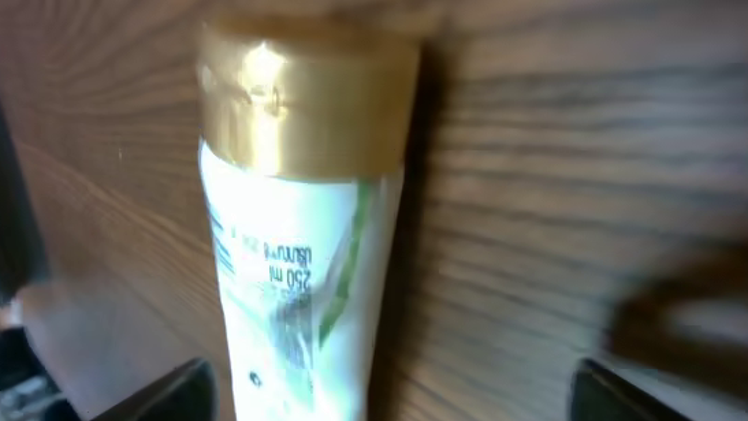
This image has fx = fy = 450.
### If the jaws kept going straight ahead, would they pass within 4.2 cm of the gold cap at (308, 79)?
No.

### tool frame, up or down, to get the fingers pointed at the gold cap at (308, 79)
Up.

